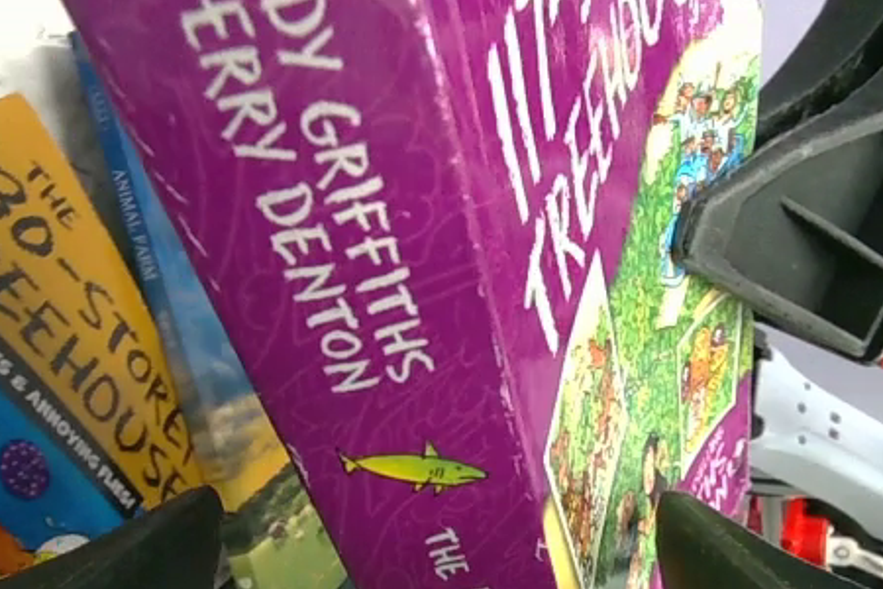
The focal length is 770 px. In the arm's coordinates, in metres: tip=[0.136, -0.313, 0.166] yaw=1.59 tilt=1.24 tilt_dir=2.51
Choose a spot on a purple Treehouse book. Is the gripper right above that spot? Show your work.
Purple Treehouse book: pixel (428, 146)
Where the gripper would land: (436, 507)
Error right in the image: about -0.073 m
Error up in the image: about 0.041 m
Image right, in the arm's axes = (cos(yaw), sin(yaw)) = (cos(1.59), sin(1.59)) = (-0.019, 1.000)
Image up, in the arm's axes = (-sin(yaw), cos(yaw)) = (-1.000, -0.019)
Move = error right * image right + error up * image up = -0.073 * (-0.019, 1.000) + 0.041 * (-1.000, -0.019) = (-0.040, -0.074) m
Target = tip + move = (0.136, -0.313) + (-0.040, -0.074) = (0.096, -0.387) m
Length of the move = sqrt((-0.040)^2 + (-0.074)^2) = 0.084 m
Lined up (within 0.02 m)? 0.084 >= 0.02, so no
